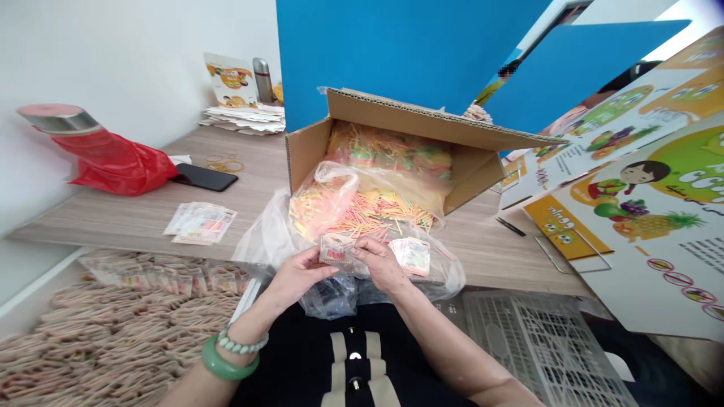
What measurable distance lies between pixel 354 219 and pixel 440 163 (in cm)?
35.8

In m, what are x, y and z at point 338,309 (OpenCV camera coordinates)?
(-0.038, 0.293, 0.366)

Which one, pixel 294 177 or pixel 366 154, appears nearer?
pixel 294 177

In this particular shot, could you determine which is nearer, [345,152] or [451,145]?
[345,152]

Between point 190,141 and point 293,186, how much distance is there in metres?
0.489

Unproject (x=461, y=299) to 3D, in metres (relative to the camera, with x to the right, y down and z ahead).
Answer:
(0.632, 0.768, 1.056)

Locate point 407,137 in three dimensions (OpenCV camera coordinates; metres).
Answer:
(0.150, -0.255, 0.516)

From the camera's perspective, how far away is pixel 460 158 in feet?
1.737

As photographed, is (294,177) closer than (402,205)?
Yes

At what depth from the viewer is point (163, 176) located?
0.402m

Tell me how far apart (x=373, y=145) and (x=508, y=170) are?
0.797 meters

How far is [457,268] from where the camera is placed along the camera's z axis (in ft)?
1.414

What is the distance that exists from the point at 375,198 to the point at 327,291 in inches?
12.09

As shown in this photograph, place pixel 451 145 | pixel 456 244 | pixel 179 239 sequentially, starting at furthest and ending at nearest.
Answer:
1. pixel 451 145
2. pixel 456 244
3. pixel 179 239

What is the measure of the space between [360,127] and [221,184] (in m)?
0.421

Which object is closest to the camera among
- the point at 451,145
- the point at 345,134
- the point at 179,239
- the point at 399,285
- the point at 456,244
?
the point at 399,285

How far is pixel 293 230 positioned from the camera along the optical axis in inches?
15.60

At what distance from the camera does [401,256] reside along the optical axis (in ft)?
1.390

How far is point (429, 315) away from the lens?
26.6 cm

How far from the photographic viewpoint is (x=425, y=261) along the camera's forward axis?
16.89 inches

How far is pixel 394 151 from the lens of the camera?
1.640 ft

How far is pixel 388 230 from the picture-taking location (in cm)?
46.9

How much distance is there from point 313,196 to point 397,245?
0.266 meters
